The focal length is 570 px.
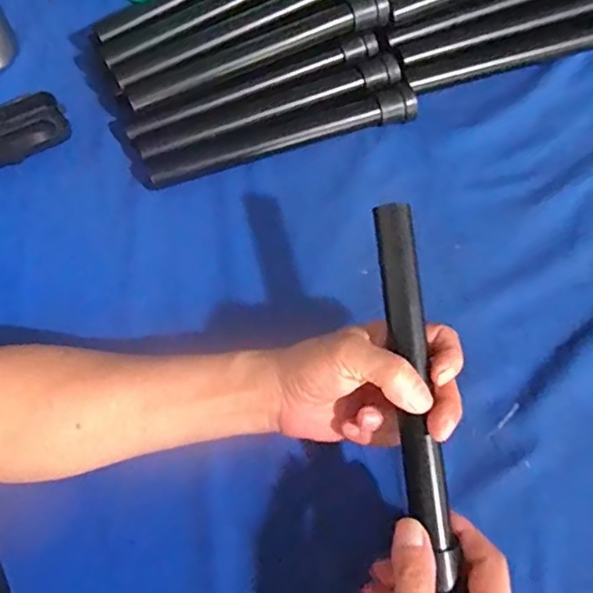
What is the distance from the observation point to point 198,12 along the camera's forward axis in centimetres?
49.9

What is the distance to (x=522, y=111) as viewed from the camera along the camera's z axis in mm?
535

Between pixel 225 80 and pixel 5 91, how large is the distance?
209mm

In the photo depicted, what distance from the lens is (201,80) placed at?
487 mm

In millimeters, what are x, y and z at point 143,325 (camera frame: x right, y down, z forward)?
(-126, 23, 460)

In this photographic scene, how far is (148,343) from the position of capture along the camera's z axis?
1.490ft

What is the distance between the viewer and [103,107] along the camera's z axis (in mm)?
499

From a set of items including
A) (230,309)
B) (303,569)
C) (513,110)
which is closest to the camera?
(303,569)

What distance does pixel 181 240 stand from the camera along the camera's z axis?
1.582 ft

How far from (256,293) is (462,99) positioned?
27.0cm

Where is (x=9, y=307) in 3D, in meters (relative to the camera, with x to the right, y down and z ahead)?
(-0.238, 0.009, 0.454)

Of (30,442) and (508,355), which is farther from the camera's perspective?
(508,355)

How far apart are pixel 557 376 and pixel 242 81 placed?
36.1cm

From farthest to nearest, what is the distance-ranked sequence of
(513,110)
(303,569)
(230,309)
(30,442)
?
(513,110) > (230,309) > (303,569) > (30,442)

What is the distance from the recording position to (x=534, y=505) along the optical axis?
427mm

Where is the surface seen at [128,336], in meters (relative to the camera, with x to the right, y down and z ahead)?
(-0.138, 0.033, 0.456)

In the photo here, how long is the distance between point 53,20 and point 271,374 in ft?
1.394

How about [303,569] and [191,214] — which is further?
[191,214]

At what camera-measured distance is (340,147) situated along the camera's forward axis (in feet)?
1.664

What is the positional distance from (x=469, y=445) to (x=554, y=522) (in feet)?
0.240

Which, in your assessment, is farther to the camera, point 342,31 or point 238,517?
point 342,31

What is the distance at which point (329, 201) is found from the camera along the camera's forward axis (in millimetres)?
497

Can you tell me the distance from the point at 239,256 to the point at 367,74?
207 millimetres
